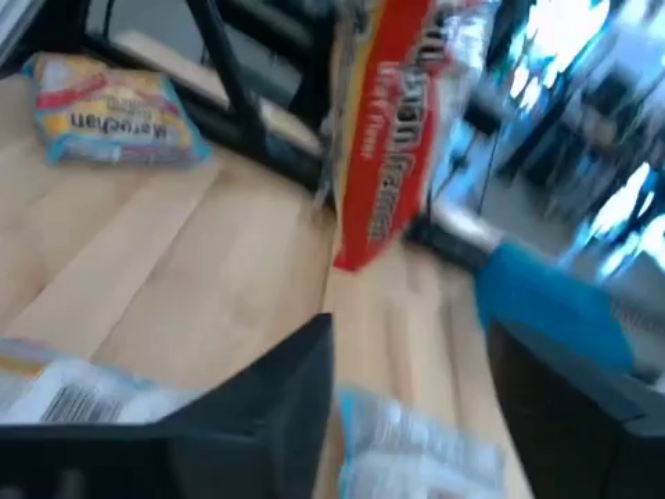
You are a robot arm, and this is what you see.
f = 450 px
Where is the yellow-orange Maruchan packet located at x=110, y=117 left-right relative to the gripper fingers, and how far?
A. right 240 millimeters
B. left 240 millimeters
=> B
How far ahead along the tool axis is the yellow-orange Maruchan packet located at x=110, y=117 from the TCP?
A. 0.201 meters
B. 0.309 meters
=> B
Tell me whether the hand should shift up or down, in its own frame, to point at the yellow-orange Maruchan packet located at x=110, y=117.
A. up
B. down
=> A
